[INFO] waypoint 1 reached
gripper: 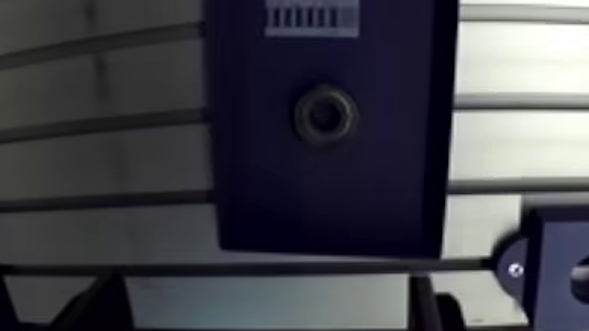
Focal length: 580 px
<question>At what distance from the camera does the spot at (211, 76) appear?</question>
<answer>30.1 cm.</answer>
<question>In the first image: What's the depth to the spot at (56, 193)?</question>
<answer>37.0 cm.</answer>
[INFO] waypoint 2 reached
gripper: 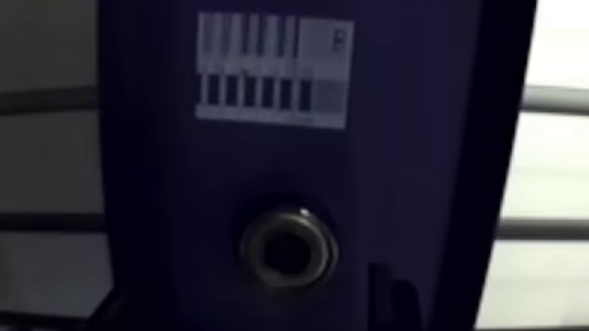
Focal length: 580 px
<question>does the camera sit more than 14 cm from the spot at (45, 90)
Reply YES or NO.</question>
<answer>YES.</answer>
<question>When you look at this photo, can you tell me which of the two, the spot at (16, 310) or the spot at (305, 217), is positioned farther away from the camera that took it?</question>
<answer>The spot at (16, 310).</answer>
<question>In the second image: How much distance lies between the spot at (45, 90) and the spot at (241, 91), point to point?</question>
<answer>8.0 cm.</answer>
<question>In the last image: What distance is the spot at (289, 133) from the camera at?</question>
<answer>19.4 cm.</answer>
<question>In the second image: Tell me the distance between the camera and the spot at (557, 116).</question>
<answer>18.8 cm.</answer>
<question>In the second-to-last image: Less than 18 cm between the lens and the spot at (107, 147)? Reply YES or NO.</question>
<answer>NO.</answer>
